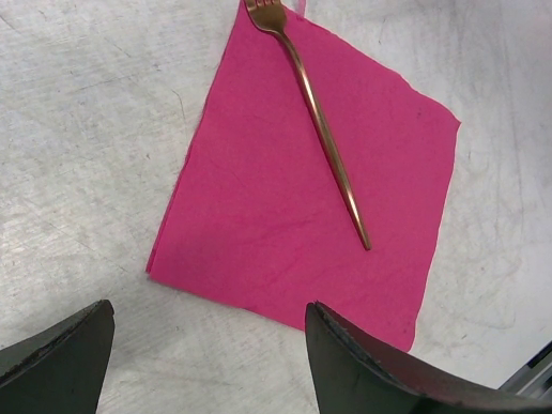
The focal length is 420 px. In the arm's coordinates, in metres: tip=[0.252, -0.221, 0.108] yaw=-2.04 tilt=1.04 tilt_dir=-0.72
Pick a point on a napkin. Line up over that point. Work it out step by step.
Napkin: at (259, 238)
Where the gripper would land: (151, 307)
Offset right in the image ~ 0.065 m
Offset up in the image ~ 0.043 m
Image right, in the arm's axes = (cos(yaw), sin(yaw)) = (cos(-2.04), sin(-2.04)) = (-0.452, -0.892)
Image up, in the arm's axes = (-sin(yaw), cos(yaw)) = (0.892, -0.452)
Move = offset right * image right + offset up * image up = 0.065 * (-0.452, -0.892) + 0.043 * (0.892, -0.452) = (0.009, -0.077) m
Target = tip + move = (0.252, -0.221) + (0.009, -0.077) = (0.261, -0.298) m
Distance to move = sqrt(0.009**2 + (-0.077)**2) = 0.078 m
Lined up before moving (within 0.02 m)? 0.078 >= 0.02, so no
